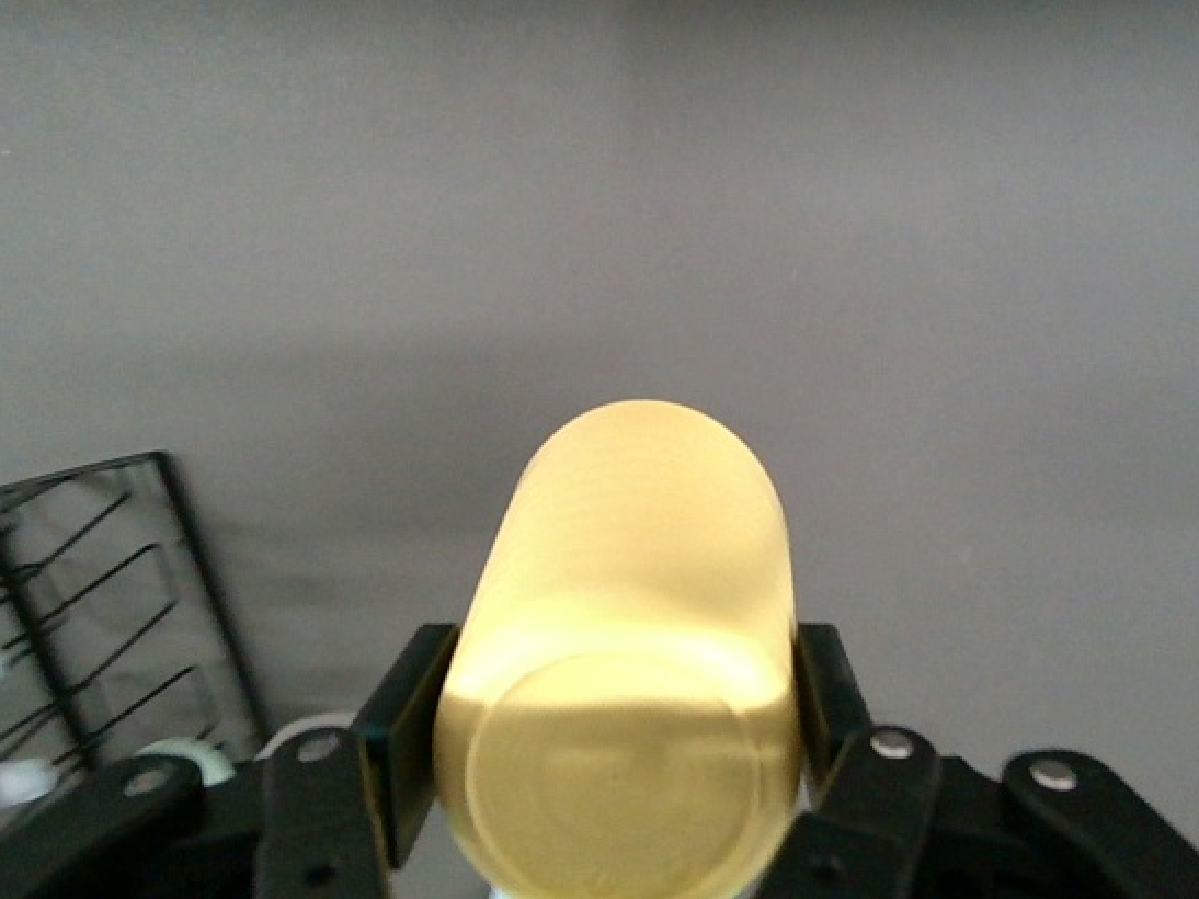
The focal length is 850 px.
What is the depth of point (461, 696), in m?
0.14
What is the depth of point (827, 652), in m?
0.14
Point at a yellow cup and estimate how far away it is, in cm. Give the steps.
Location: (619, 733)
Opposite edges: (457, 650), (792, 650)
Span in the image = 792 − 457 = 335 px
True span ≈ 5.7 cm
Distance = focal length × true span / span in the image = 850 × 5.7 / 335 = 14.5 cm
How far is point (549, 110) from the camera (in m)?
0.46
